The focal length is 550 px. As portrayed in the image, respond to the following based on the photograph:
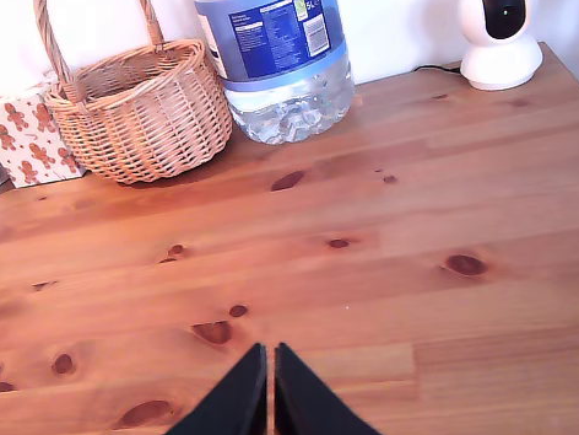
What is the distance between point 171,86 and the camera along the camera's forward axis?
1.941ft

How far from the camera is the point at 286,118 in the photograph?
0.634 m

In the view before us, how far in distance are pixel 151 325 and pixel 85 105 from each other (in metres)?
0.279

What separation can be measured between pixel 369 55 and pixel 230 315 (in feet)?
1.371

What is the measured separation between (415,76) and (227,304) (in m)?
0.414

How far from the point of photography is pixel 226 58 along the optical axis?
599 mm

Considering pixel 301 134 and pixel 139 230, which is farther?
pixel 301 134

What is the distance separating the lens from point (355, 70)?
28.47 inches

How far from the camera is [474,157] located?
1.724ft

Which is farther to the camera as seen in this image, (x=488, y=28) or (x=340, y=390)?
(x=488, y=28)

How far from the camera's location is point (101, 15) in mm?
708

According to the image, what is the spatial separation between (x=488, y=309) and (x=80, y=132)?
18.35 inches

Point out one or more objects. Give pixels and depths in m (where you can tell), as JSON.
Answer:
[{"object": "table", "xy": [449, 192], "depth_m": 0.493}, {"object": "wicker basket", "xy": [136, 112], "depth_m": 0.587}, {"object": "large water bottle", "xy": [277, 46]}]

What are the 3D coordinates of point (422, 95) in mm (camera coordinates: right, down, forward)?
(154, -141, 661)

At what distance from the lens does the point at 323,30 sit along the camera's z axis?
23.12 inches

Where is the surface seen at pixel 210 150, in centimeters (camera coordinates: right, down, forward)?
(-9.2, -7.7, 64.2)

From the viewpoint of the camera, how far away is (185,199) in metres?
0.606

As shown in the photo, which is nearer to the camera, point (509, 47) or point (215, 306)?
point (215, 306)
